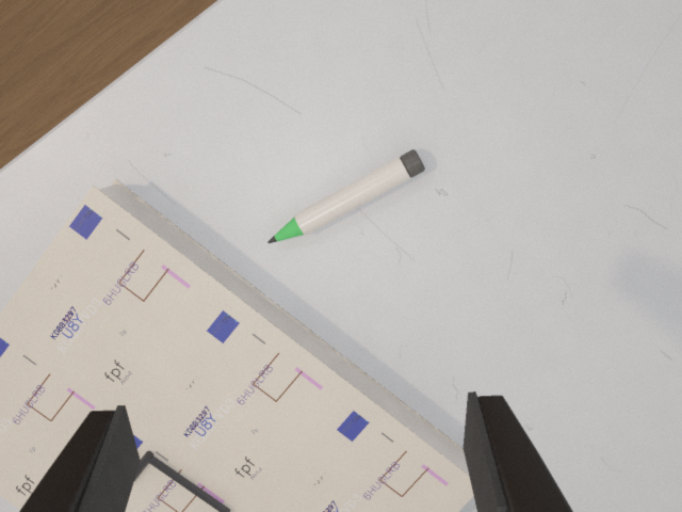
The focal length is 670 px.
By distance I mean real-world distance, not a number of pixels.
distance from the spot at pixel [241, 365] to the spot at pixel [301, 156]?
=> About 11.1cm.
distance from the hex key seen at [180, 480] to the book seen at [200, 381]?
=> About 5.5cm.
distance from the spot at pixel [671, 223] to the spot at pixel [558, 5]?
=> About 12.6cm.
